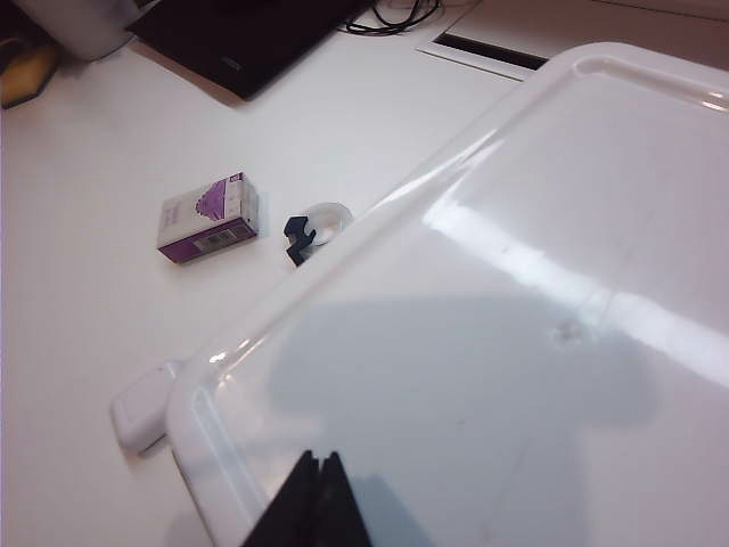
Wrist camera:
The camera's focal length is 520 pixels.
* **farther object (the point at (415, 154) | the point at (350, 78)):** The point at (350, 78)
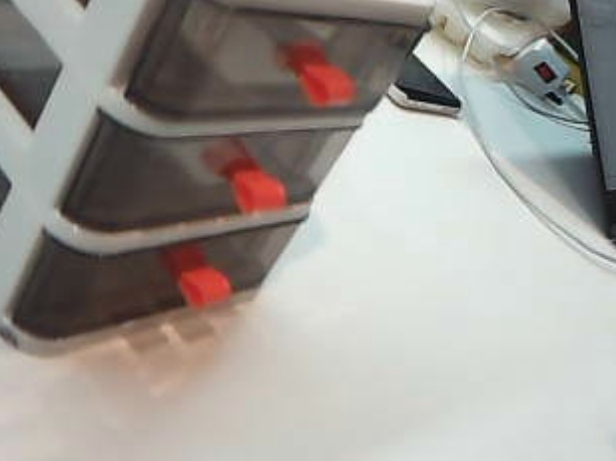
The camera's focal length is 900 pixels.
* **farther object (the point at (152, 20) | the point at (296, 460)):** The point at (296, 460)
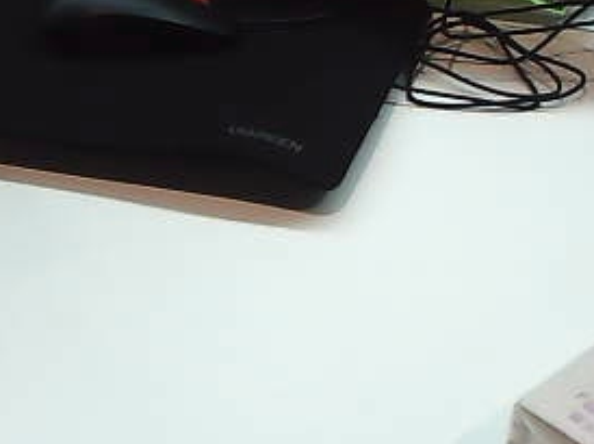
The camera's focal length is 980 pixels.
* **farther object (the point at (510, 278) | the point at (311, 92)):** The point at (311, 92)
